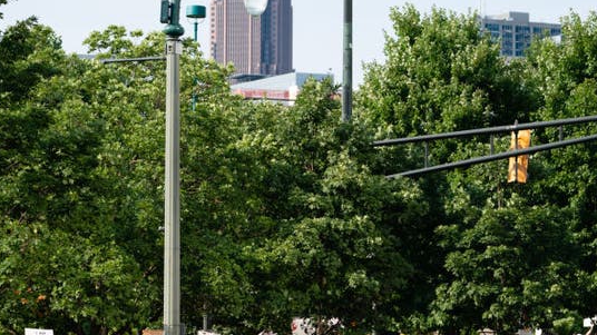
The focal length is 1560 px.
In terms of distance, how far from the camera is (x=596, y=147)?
4662 cm

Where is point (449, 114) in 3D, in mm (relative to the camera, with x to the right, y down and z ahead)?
(4612, -1634, 47578)

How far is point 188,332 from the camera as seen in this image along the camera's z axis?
34.9 m

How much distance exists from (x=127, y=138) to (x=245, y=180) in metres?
2.74

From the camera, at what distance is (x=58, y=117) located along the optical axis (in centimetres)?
2354

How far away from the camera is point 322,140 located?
31577mm

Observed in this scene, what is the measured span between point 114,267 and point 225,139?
21.9ft

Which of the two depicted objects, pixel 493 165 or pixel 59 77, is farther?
pixel 493 165

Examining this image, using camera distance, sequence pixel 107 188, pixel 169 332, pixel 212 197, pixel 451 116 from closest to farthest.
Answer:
pixel 169 332 < pixel 107 188 < pixel 212 197 < pixel 451 116

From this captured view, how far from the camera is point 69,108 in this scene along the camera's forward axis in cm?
3211

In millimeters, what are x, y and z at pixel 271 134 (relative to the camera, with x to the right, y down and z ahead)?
(-564, -691, 32291)

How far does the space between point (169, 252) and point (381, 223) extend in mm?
13141

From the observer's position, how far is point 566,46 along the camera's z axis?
2031 inches

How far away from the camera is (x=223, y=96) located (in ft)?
134

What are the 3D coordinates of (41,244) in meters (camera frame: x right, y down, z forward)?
(-3.62, 1.08, 22.02)

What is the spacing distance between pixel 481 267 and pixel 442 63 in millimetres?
15369

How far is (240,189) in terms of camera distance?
31.9m

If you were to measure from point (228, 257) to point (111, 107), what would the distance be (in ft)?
20.7

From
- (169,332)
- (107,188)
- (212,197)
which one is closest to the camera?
(169,332)

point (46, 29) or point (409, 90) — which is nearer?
point (46, 29)

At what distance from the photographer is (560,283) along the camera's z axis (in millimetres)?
35485

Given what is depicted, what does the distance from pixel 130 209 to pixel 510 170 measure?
7.56 metres
